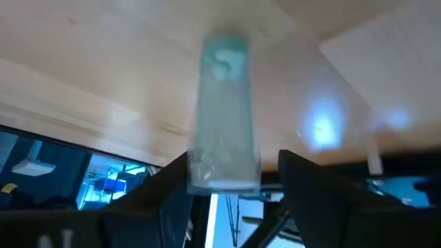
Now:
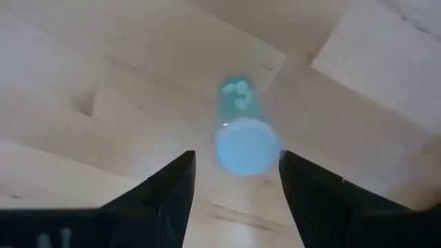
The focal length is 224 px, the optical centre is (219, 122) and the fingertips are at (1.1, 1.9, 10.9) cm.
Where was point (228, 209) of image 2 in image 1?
[179, 129]
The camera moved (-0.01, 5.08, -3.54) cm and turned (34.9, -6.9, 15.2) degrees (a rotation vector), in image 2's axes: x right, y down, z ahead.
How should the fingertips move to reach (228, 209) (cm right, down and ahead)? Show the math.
In image 1: (179, 129)
Lens distortion: small
Without the rotation = (179, 129) rotated by (-34.9, 6.9, -15.2) degrees = (226, 296)
Shift in y = 296 - 209 = 87 px
Pixels from centre = 296 - 122 = 174 px
Depth = (focal length * move down - pixels from centre * move ahead) / shift = (224 * 5.08 - 174 * (-3.54)) / 87 = (1137.92 - (-615.96)) / 87 = 1753.88 / 87 = 20.2 cm
Right of the camera = (x - centre x) * depth / focal length = (228 - 219) * 20.2 / 224 = 0.8 cm
Down from the camera = (y - centre y) * depth / focal length = (209 - 122) * 20.2 / 224 = 7.8 cm
From the fingertips = (right, down, depth) - fingertips = (0.8, 7.8, 20.2) - (1.1, 1.9, 10.9) = (-0.3, 5.9, 9.3) cm
Would the fingertips close on that exact spot? no
